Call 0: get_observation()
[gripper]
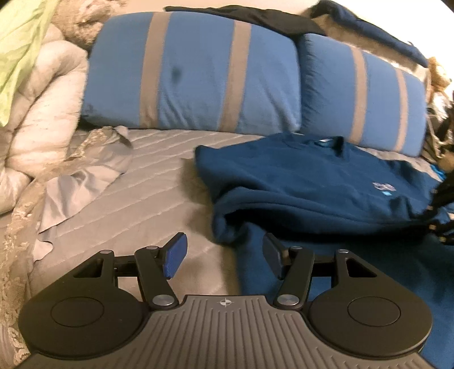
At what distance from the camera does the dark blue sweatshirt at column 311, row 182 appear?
0.314 m.
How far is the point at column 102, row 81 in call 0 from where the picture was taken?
0.367 m.
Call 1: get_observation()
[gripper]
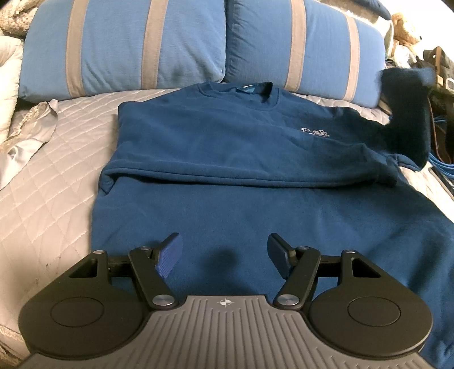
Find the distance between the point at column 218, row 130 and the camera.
0.291 m.
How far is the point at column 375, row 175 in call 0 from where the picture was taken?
0.379 m.
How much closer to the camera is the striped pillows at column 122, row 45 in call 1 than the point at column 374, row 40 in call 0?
0.100 m.
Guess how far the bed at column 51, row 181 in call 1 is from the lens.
0.214 m.
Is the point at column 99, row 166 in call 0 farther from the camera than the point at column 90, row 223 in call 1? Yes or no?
Yes.
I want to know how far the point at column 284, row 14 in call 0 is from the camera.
0.460 m.
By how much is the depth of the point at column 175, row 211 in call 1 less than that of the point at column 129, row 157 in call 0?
0.168 m.
